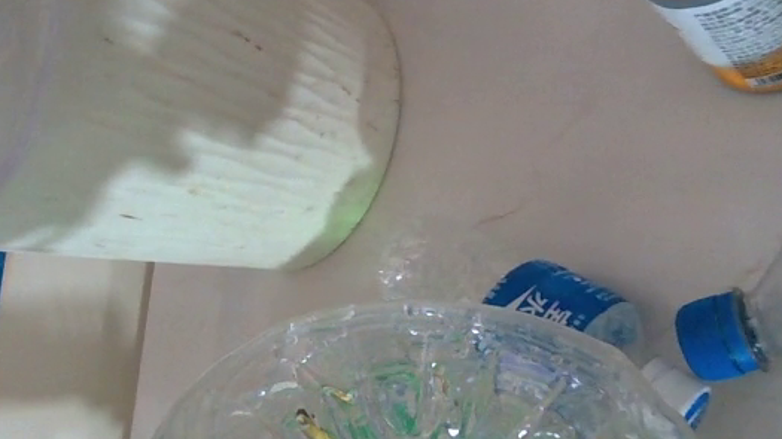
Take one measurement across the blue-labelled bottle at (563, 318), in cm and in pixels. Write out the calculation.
Real span ≈ 14.0 cm
Edges: (391, 246), (666, 362)
Span in pixels = √((666 - 391)² + (362 - 246)²) = 298 px
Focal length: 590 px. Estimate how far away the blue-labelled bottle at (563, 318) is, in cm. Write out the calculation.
Depth = focal length × real span / span in pixels = 590 × 14.0 / 298 = 27.7 cm
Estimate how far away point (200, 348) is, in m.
0.553
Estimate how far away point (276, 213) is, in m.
0.360
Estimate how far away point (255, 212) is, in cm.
35.0
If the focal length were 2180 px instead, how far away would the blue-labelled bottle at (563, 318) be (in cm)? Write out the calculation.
Depth = focal length × real span / span in pixels = 2180 × 14.0 / 298 = 102.4 cm
